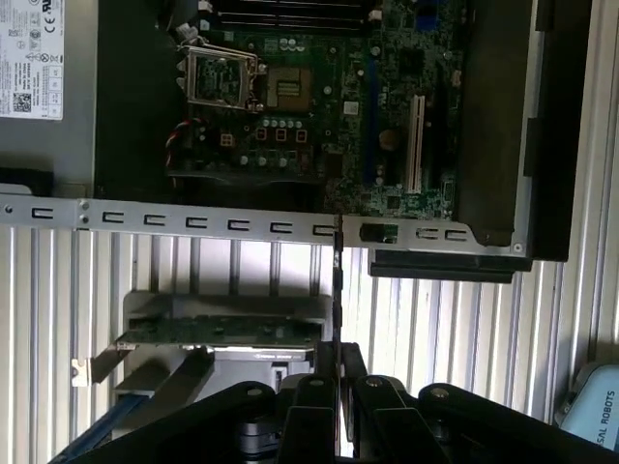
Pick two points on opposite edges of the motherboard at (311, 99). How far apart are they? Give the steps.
Physical span ≈ 24.5 cm
Edge pixels: (185, 90), (459, 111)
Span in pixels = sqrt((459 - 185)^2 + (111 - 90)^2) = 275 px
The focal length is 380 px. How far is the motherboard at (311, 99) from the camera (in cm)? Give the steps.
Distance = focal length * physical span / span in pixels = 380 * 24.5 / 275 = 33.9 cm
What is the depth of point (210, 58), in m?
0.33
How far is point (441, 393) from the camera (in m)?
0.11
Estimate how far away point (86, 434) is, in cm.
27.8
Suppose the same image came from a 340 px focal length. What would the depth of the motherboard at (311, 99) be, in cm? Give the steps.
Distance = focal length * physical span / span in pixels = 340 * 24.5 / 275 = 30.3 cm
